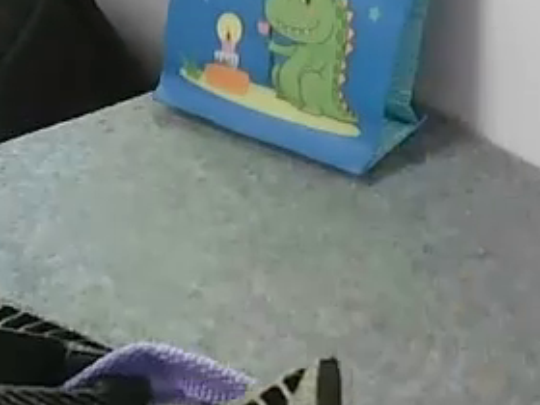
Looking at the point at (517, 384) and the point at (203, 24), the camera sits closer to the point at (517, 384).
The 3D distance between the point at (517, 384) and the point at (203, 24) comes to 38.9cm.
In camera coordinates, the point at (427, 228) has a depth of 52.6cm.
